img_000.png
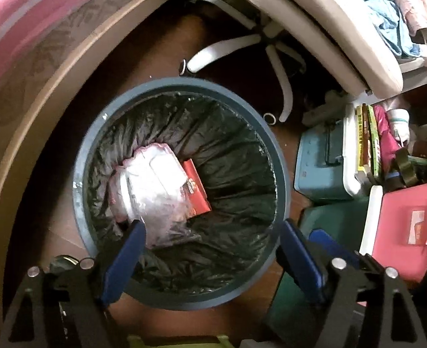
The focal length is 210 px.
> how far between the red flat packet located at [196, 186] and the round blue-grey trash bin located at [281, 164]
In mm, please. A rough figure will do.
199
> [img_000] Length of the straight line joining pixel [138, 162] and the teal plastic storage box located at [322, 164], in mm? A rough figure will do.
564
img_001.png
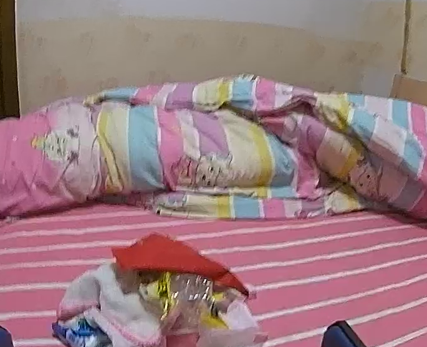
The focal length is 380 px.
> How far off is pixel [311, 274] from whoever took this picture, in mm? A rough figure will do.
655
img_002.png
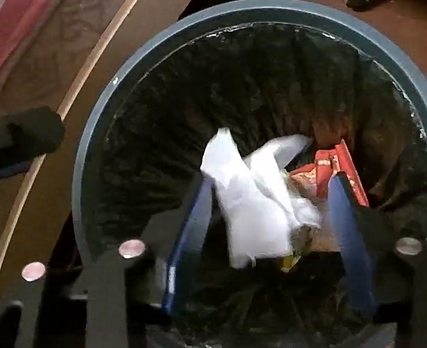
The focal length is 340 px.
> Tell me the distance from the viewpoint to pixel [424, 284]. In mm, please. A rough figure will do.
61
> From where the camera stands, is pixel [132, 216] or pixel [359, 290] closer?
pixel [359, 290]
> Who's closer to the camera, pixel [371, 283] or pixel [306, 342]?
pixel [371, 283]
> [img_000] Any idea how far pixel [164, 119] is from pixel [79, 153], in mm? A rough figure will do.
150
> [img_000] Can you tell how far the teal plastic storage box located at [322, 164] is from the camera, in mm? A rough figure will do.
615
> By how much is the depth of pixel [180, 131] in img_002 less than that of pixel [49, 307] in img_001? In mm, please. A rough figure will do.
172
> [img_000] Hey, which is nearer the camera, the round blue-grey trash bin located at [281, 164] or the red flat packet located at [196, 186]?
round blue-grey trash bin
